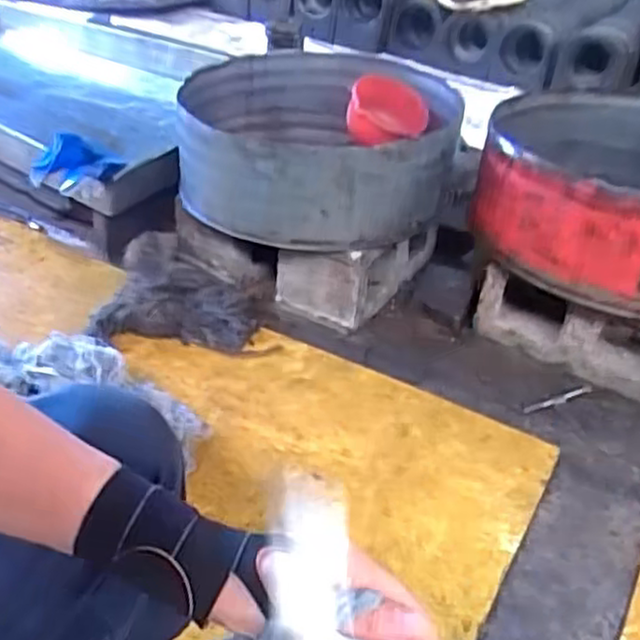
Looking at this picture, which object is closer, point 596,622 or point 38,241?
point 596,622

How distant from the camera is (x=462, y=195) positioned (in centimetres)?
175.8

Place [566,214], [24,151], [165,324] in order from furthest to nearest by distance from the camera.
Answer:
[24,151] > [165,324] > [566,214]

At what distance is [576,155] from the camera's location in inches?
55.70

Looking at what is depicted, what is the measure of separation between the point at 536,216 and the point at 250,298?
1.889 feet

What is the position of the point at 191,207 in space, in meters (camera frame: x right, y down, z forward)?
(-0.256, -0.220, 1.383)

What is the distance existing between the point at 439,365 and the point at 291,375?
0.26 m

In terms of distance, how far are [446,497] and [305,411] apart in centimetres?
27.5

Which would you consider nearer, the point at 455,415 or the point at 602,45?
the point at 455,415

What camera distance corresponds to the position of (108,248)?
5.189ft

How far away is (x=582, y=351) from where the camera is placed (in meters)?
1.27

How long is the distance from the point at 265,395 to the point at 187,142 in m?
0.52

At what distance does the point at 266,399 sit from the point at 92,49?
162.9 cm

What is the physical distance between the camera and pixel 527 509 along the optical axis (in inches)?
41.09

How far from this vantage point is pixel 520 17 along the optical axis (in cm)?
253.7

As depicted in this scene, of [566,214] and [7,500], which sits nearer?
[7,500]

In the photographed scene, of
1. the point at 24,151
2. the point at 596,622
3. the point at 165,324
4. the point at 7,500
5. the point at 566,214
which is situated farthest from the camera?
the point at 24,151

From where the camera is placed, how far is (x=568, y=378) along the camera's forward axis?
1.27 metres

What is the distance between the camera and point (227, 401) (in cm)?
122.3

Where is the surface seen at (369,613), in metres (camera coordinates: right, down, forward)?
(0.025, 0.151, 0.366)

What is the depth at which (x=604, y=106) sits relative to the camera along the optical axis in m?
1.39

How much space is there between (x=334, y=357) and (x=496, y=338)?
1.010 feet

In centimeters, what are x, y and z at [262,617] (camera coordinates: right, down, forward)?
(-3.0, 15.0, 35.5)
